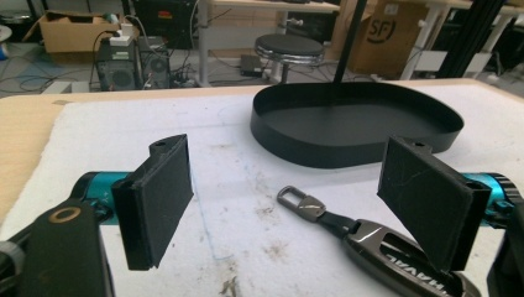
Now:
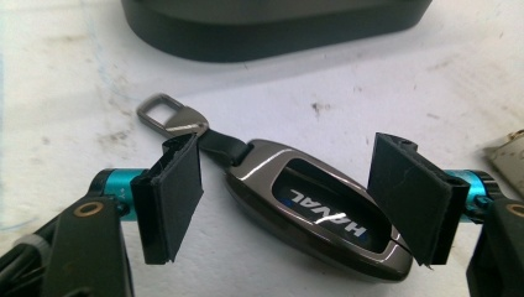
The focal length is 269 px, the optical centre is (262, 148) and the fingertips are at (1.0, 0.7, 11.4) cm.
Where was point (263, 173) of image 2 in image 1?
[371, 240]
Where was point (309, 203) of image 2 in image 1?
[401, 264]
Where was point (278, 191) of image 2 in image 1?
[382, 252]
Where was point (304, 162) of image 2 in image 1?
[394, 236]
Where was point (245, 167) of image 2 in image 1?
[359, 234]
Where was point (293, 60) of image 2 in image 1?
[366, 169]
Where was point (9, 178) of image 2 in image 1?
[211, 230]
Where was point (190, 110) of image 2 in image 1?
[312, 198]
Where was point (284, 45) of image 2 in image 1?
[361, 159]
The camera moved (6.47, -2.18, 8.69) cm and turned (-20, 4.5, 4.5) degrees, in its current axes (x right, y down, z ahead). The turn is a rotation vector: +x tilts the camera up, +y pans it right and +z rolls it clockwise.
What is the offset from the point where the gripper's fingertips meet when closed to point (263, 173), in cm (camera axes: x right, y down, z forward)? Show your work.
In image 1: (371, 240)
Lens distortion: small
With the camera's turn undone = (371, 240) rotated by (20, -4.5, -4.5) degrees = (345, 134)
Shift in x = 345 - 263 = 82 px
Pixels from centre = 345 - 262 = 83 px
Depth = (focal length · move right - pixels from centre · move ahead) / shift = (269 · 6.47 - 83 · 8.69) / 82 = (1740.43 - 721.27) / 82 = 1019.16 / 82 = 12.4 cm
Right of the camera = (x - centre x) · depth / focal length = (263 - 262) · 12.4 / 269 = 0.0 cm
Down from the camera = (y - centre y) · depth / focal length = (173 - 148) · 12.4 / 269 = 1.2 cm
Offset = (right, down, depth) - fingertips = (0.0, 1.2, 12.4) - (1.0, 0.7, 11.4) = (-1.0, 0.5, 1.0) cm
Between the fingers? maybe
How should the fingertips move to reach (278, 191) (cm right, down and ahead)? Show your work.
In image 1: (382, 252)
Lens distortion: small
With the camera's turn undone = (382, 252) rotated by (20, -4.5, -4.5) degrees = (354, 144)
Shift in x = 354 - 278 = 76 px
Pixels from centre = 354 - 262 = 92 px
Depth = (focal length · move right - pixels from centre · move ahead) / shift = (269 · 6.47 - 92 · 8.69) / 76 = (1740.43 - 799.48) / 76 = 940.95 / 76 = 12.4 cm
Right of the camera = (x - centre x) · depth / focal length = (278 - 262) · 12.4 / 269 = 0.7 cm
Down from the camera = (y - centre y) · depth / focal length = (191 - 148) · 12.4 / 269 = 2.0 cm
Offset = (right, down, depth) - fingertips = (0.7, 2.0, 12.4) - (1.0, 0.7, 11.4) = (-0.3, 1.3, 1.0) cm
Between the fingers? maybe
